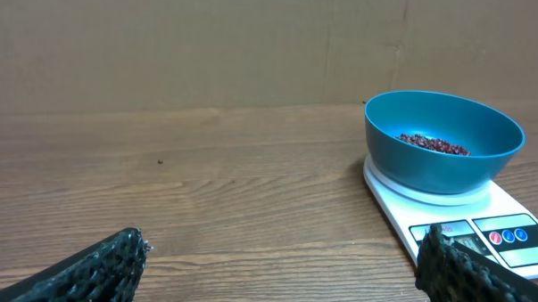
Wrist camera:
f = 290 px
Q: Euclidean distance, fingertips → the scale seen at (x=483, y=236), in m?
A: 0.283 m
Q: Along the line the hand is pointing, how far ahead of the fingertips does the bowl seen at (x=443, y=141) lie, in m?
A: 0.286 m
Q: What's the horizontal offset of the bowl from the tool tip in this view, in m?
A: right 0.216 m
